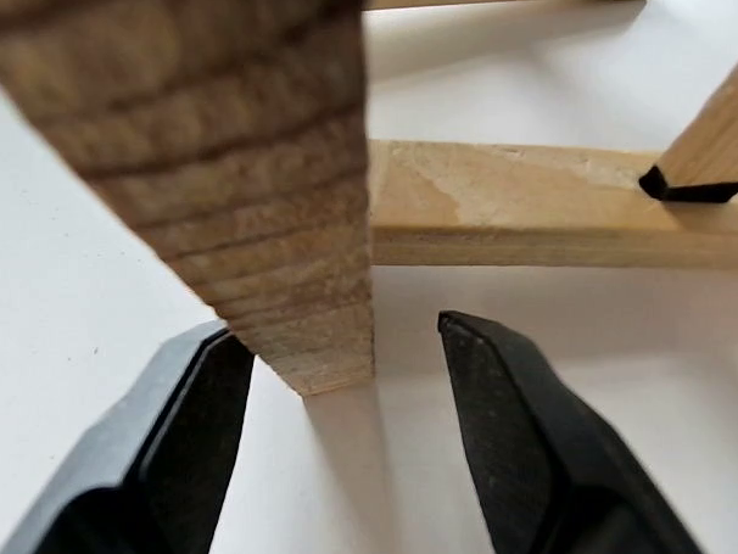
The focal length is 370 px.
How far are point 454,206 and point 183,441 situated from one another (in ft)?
0.286

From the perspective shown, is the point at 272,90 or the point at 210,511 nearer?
the point at 272,90

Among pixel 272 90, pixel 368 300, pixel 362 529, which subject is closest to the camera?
pixel 272 90

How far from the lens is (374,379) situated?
0.372 feet

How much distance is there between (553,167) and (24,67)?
12.4 centimetres

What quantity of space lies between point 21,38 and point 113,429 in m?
0.051

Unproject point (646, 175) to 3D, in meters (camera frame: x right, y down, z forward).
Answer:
(0.087, -0.032, 0.120)

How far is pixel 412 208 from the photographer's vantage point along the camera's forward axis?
4.16 inches

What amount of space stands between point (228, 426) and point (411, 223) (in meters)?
0.068

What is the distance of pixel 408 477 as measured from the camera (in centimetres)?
10.0

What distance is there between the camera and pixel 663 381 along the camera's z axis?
11.1 cm

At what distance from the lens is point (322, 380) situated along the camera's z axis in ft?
0.344

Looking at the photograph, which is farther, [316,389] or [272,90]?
[316,389]

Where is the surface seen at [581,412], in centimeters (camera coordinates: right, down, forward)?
(3.3, 2.1, 5.8)

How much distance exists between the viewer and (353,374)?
4.16 inches

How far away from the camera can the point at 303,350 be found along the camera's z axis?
0.256 feet

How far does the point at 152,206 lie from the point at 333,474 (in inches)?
3.43

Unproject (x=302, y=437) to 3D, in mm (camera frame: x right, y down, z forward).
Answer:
(-20, 47, 105)

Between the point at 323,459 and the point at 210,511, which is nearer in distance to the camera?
the point at 210,511

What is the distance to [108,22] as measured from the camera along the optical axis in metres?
0.028

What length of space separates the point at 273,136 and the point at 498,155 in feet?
0.317

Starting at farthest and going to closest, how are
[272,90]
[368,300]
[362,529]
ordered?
[362,529]
[368,300]
[272,90]

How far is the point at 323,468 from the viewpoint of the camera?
0.101m
